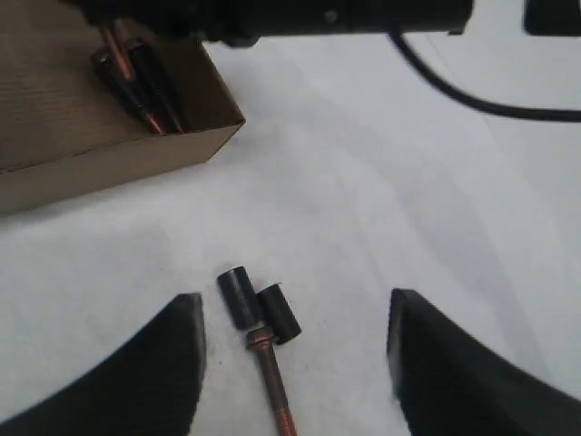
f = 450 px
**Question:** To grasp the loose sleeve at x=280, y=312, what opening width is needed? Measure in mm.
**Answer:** Looks like 17 mm.

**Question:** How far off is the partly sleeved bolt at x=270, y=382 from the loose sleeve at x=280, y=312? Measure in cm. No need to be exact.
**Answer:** ~4 cm

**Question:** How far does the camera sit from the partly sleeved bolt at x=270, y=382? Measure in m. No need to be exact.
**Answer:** 0.27 m from the camera.

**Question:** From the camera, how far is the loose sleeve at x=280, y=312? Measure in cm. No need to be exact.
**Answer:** About 28 cm from the camera.

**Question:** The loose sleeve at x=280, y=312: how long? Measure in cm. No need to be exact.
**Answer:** It's 4 cm long.

